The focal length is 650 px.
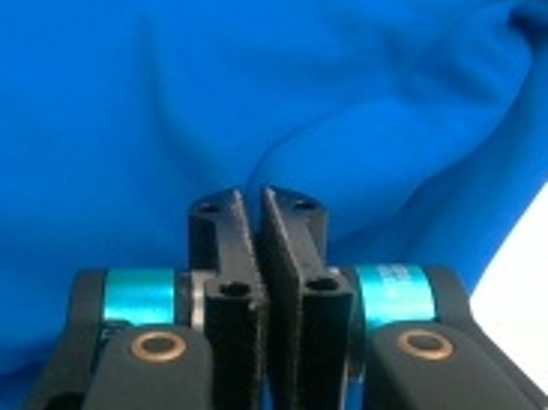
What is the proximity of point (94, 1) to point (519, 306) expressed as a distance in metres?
0.169

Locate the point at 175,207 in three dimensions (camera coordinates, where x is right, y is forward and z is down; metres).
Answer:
(-0.026, 0.170, 0.001)

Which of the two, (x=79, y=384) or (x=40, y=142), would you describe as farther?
(x=40, y=142)

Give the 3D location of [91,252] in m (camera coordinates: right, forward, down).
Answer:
(-0.046, 0.158, 0.012)

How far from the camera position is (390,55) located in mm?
196

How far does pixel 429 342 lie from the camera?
7.6 cm

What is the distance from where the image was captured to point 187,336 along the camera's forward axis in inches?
2.88

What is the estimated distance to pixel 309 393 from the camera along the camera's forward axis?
0.087 m

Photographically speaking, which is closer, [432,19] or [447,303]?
[447,303]

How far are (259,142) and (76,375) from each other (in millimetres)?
118

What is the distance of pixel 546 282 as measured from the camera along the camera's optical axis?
0.227 metres

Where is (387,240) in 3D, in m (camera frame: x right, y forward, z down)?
(0.030, 0.184, 0.010)

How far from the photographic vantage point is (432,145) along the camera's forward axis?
0.606 ft

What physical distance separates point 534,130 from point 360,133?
51mm

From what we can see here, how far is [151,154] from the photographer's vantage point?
17.6 cm

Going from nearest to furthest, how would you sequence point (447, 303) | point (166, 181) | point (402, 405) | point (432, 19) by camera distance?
point (402, 405) < point (447, 303) < point (166, 181) < point (432, 19)

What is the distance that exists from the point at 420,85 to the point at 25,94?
0.113 metres

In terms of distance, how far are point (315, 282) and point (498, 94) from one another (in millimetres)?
128

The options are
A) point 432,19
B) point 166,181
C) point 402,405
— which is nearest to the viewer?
point 402,405

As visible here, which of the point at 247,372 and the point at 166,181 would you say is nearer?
the point at 247,372

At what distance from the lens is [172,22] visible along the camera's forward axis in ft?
0.647

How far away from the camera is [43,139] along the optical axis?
174 mm

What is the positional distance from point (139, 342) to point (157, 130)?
0.376 feet
